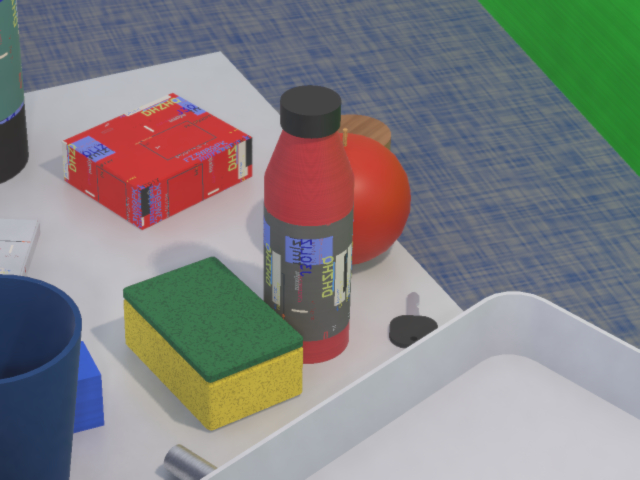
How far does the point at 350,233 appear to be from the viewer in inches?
36.17

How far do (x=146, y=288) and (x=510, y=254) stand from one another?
22.5cm

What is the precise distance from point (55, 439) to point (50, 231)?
0.258 meters

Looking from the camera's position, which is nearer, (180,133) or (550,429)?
(550,429)

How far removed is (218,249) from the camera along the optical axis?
3.391 ft

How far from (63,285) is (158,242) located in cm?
6.6

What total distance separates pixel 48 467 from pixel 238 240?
260 mm

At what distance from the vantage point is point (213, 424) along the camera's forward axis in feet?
2.942

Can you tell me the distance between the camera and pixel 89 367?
0.889 meters

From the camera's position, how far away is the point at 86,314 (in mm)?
980

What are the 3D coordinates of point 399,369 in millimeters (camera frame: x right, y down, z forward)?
(39, 64, 890)

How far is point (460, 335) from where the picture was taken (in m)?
0.920

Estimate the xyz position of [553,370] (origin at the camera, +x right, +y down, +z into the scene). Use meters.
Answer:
(0.122, 0.068, 0.941)

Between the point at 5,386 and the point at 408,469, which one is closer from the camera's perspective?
the point at 5,386

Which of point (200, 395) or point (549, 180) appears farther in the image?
point (549, 180)

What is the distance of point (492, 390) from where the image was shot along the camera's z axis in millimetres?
927

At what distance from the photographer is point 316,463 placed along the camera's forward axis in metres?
0.869
